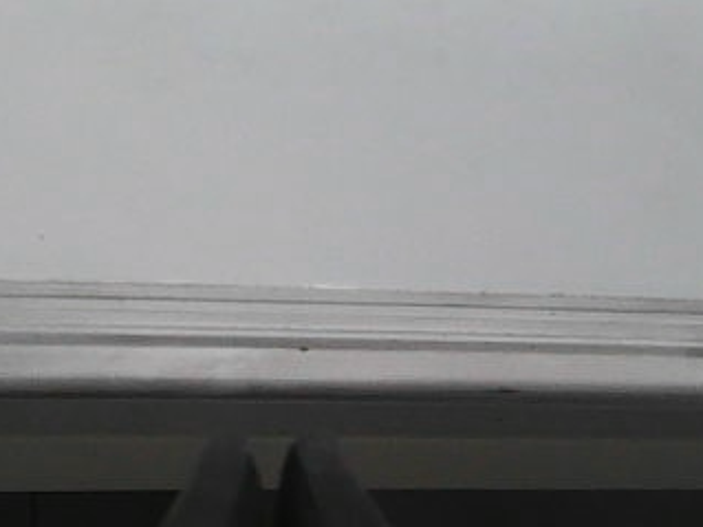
**Question:** Between the surface at <668, 140> and the surface at <58, 334>, how far is it?
(a) 12.6 cm (b) 26.3 cm
**Answer:** (a)

**Question:** Is the surface at <371, 525> less than 4 cm out from the lens?
(a) No (b) Yes
**Answer:** (a)

**Question:** Let me know whether the surface at <444, 192> is farther from the camera than 50 cm.
(a) Yes (b) No
**Answer:** (b)

**Question:** Relative to the surface at <58, 334>, how far back does the surface at <668, 140> sit?
(a) 6.6 cm (b) 14.2 cm (c) 3.0 cm (d) 1.4 cm
**Answer:** (c)

**Question:** What's the distance to the surface at <159, 303> from the camera position?
(a) 29.7 cm (b) 19.9 cm
**Answer:** (b)

